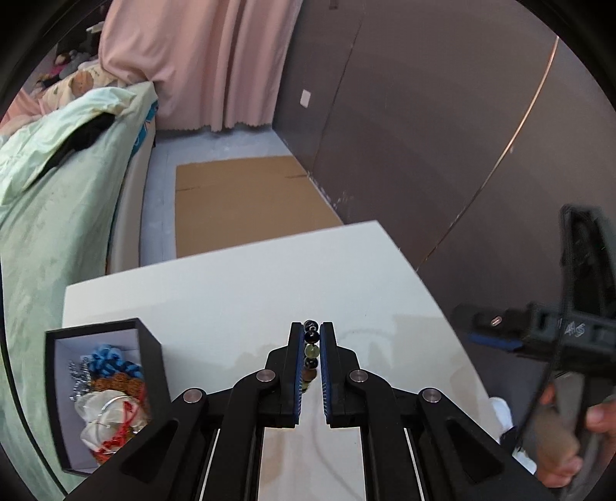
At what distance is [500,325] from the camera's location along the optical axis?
0.11 m

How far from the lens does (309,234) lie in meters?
0.30

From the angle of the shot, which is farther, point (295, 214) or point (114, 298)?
point (295, 214)

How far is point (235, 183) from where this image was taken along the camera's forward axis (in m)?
1.03

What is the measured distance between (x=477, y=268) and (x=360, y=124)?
25.54 inches

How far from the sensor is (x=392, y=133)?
0.65m

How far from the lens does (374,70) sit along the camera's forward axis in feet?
2.00

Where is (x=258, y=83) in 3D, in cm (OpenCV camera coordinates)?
(-31.3, -112.6, 109.9)

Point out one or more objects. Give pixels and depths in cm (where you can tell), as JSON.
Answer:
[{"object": "white table", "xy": [239, 293], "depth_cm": 23.0}, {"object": "pale green quilt", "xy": [50, 216]}, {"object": "open black jewelry box", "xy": [100, 389]}]

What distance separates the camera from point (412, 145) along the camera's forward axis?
60.1cm

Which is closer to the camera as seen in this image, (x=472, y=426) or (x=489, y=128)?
(x=472, y=426)

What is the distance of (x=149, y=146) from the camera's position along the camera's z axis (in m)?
0.88

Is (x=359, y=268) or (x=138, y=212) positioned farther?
(x=138, y=212)

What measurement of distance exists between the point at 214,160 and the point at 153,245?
63.6 centimetres

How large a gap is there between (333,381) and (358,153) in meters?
0.91

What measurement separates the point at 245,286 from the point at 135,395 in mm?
152

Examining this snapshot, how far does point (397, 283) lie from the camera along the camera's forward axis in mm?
283

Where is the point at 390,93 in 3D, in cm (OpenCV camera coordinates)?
(26.8, -58.1, 60.0)
